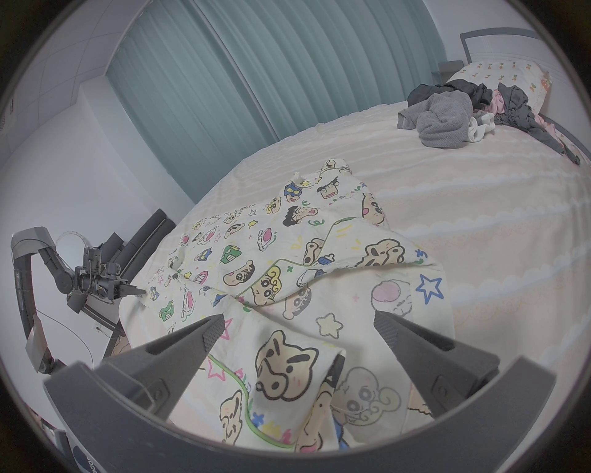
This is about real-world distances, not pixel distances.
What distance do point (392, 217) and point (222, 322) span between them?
20.3cm

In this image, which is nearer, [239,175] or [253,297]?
[253,297]

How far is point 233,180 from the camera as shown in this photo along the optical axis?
782mm

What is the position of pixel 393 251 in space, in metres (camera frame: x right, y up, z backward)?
(0.088, -0.013, -0.129)

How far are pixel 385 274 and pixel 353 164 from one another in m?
0.269

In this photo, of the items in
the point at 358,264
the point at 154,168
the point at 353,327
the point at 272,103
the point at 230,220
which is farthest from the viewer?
the point at 154,168

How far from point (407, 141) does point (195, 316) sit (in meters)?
0.535

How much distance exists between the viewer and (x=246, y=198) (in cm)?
47.1

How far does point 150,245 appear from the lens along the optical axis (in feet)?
4.955

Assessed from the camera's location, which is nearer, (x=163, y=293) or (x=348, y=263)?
(x=348, y=263)

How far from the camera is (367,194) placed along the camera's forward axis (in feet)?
0.633

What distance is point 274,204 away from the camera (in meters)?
0.319

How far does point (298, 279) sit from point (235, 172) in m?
1.023

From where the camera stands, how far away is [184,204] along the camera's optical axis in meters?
2.024

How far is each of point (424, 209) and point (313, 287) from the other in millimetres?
164

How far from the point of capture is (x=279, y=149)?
870mm

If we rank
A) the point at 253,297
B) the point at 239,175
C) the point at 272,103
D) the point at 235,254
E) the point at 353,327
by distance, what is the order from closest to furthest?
the point at 353,327
the point at 253,297
the point at 235,254
the point at 239,175
the point at 272,103

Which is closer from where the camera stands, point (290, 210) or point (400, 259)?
point (400, 259)

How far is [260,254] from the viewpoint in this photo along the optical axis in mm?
235

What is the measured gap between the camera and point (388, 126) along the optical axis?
0.400 m

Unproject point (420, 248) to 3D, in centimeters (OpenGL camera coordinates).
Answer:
(11.1, -1.1, -11.9)

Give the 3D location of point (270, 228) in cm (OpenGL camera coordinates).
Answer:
(-4.1, 1.4, -26.7)

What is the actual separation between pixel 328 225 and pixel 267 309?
0.125 meters
